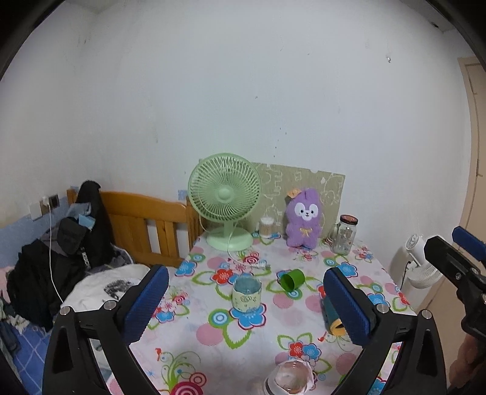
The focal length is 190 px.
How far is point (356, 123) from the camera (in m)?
0.596
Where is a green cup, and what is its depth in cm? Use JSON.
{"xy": [294, 279], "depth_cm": 43.7}
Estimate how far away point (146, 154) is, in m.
0.711
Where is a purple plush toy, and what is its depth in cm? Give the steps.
Pixel: (302, 211)
Edges: (303, 190), (303, 246)
Size in the image = 246 − 190 = 56 px
True size ≈ 20.9 cm
Depth = focal length × true size ÷ size in the image = 190 × 20.9 ÷ 56 = 70.9 cm
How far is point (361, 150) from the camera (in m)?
0.630
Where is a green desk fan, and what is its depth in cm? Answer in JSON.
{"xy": [225, 184], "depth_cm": 51.4}
